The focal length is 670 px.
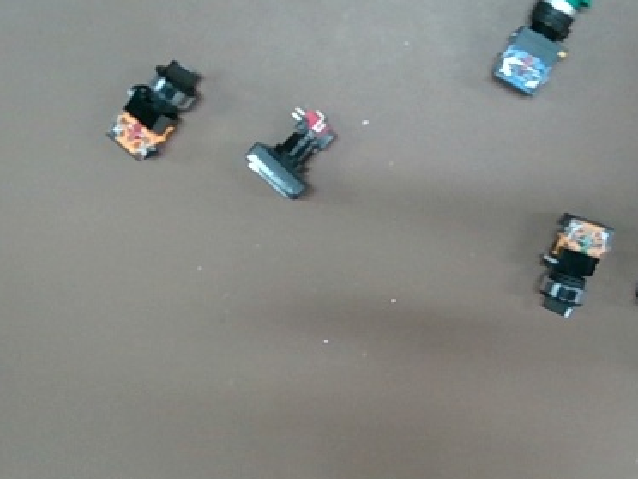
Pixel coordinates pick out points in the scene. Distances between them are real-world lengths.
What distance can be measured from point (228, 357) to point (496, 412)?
236 millimetres

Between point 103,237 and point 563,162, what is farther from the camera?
point 103,237

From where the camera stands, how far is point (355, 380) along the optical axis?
0.566 m

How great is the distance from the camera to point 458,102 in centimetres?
50.7

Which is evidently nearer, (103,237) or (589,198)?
(589,198)

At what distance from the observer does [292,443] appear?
58.7 centimetres

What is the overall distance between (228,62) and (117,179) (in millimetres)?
133

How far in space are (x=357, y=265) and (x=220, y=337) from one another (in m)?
0.135

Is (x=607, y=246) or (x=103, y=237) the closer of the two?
(x=607, y=246)

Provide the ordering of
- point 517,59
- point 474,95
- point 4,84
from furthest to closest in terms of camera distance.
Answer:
point 4,84
point 474,95
point 517,59

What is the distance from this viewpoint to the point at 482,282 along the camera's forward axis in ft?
1.748

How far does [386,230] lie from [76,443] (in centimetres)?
34.7

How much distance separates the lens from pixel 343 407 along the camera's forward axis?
573 mm

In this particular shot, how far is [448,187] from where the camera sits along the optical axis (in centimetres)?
52.1

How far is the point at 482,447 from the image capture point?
1.846 ft

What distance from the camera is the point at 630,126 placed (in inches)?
19.38

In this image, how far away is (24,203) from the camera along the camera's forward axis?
1.879 feet

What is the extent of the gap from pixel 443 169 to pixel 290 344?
0.195 m

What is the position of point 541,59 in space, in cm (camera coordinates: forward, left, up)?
(46.7, -15.8, 12.8)

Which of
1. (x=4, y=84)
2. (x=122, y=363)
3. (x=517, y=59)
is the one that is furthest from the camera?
(x=122, y=363)

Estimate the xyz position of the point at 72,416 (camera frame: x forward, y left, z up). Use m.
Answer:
(0.610, 0.222, -0.160)

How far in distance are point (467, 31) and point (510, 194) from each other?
0.128 metres

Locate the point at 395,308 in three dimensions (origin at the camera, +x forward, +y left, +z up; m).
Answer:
(0.547, -0.064, -0.057)
